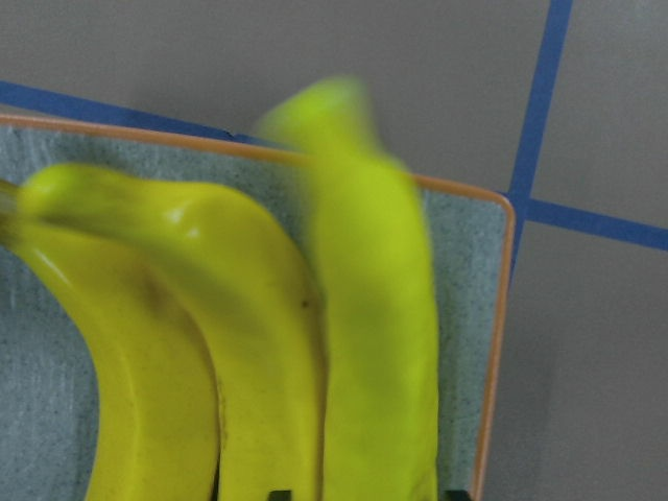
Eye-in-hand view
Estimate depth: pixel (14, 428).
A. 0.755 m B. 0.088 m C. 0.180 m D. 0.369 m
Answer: C. 0.180 m
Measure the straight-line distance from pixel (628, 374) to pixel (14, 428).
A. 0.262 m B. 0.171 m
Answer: A. 0.262 m
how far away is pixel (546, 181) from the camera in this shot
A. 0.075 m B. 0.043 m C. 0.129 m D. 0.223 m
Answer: D. 0.223 m
